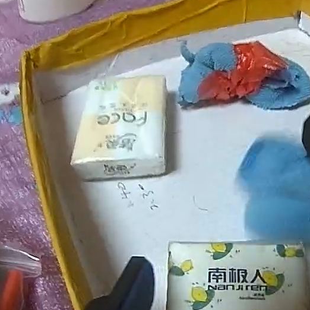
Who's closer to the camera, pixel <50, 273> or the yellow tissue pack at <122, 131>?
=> Pixel <50, 273>
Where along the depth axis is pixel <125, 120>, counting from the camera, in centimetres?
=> 19.5 cm
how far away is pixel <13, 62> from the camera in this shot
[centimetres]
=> 28.6 cm
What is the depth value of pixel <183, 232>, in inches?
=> 6.7 in
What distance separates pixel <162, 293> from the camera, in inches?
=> 5.9 in
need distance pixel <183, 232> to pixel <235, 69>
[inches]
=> 3.7 in
